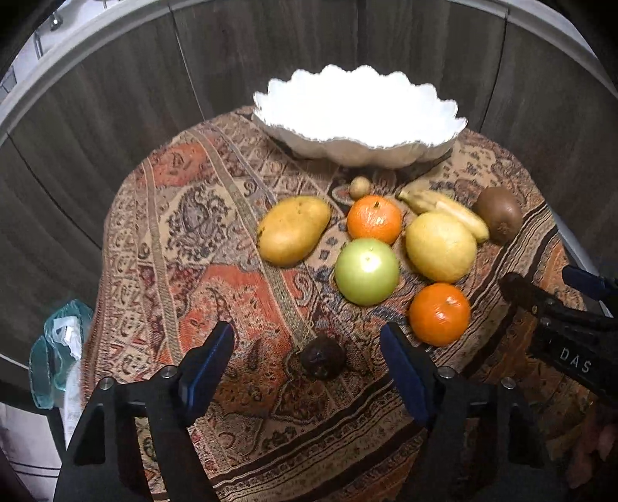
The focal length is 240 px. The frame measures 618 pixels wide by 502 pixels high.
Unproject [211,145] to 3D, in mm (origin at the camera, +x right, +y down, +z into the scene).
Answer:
(-150, -184, 319)

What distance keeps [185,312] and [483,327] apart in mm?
253

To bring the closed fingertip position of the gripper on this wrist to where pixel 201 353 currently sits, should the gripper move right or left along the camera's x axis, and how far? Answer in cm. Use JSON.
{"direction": "left", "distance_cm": 4.2}

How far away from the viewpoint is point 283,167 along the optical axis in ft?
0.89

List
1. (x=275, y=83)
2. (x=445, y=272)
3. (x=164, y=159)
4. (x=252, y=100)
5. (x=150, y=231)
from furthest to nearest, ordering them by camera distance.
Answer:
(x=252, y=100)
(x=164, y=159)
(x=275, y=83)
(x=150, y=231)
(x=445, y=272)

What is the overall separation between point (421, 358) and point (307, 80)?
42.1 cm

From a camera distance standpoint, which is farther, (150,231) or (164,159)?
(164,159)

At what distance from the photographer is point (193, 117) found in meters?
0.40

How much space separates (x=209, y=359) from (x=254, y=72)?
555mm

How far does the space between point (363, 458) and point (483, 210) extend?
0.24 meters

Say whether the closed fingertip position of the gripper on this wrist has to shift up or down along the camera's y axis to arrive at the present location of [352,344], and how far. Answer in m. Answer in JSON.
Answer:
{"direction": "down", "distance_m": 0.024}

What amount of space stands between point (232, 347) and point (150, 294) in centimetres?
14.0

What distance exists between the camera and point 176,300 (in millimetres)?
188

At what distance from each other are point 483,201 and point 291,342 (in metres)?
0.22

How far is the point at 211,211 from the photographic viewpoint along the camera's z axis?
0.24 metres

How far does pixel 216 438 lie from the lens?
0.13 metres

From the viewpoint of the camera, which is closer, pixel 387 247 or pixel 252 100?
pixel 387 247

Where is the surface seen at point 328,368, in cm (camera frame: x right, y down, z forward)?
(1.4, 6.8, 14.0)

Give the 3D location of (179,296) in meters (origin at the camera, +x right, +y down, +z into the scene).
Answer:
(-0.113, 0.031, 0.190)

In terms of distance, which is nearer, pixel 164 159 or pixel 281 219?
pixel 281 219

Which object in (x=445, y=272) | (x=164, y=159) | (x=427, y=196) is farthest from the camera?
(x=164, y=159)

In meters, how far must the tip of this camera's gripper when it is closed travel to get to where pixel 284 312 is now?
0.05

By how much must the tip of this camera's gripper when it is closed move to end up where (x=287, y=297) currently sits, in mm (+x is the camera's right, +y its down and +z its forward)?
(-15, -7, 53)

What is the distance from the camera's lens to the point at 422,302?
5.70 inches

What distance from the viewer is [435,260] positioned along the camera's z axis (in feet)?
0.50

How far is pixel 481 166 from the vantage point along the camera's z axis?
253 millimetres

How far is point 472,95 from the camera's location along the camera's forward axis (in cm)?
29.8
